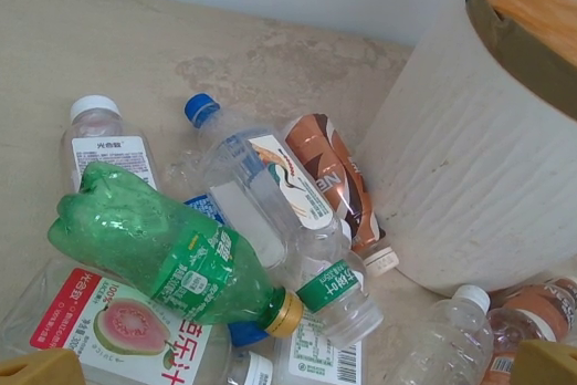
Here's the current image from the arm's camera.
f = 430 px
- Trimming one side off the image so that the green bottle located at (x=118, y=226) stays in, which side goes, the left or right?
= right
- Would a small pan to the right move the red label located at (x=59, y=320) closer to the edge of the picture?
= yes
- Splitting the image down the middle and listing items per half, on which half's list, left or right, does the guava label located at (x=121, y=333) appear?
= left
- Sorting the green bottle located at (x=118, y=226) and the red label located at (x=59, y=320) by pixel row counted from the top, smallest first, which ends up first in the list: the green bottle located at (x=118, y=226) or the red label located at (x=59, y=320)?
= the green bottle
